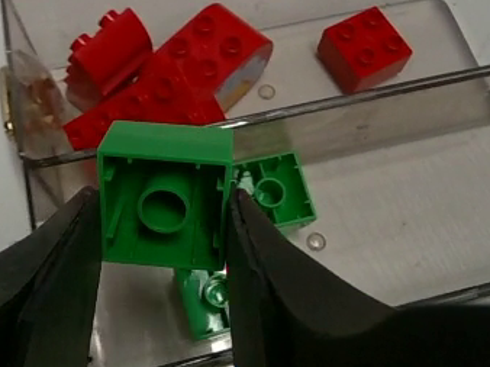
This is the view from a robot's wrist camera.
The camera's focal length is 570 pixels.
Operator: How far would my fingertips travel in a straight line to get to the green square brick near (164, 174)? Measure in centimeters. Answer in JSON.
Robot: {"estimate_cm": 1.6}
